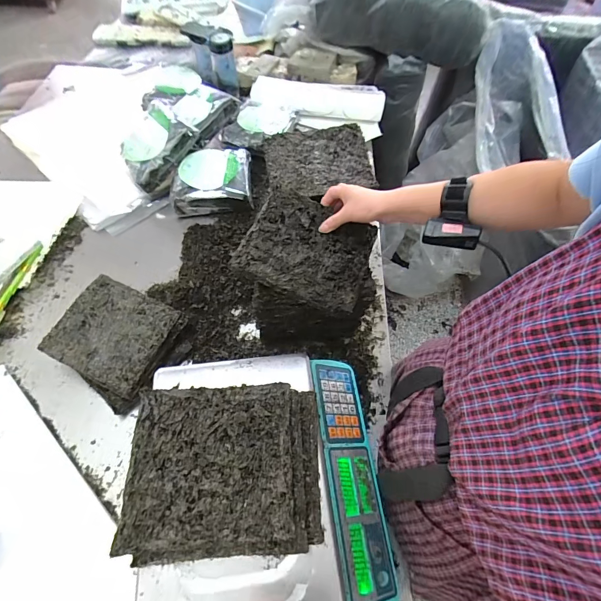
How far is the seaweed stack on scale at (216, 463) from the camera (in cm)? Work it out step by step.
Edges: (126, 477), (319, 477)
Physical size ≈ 24.2 cm
Size in pixels = 319 - 126 = 193 px
Focal length ≈ 340 px
Depth = focal length · physical size / size in pixels = 340 · 24.2 / 193 = 42.6 cm
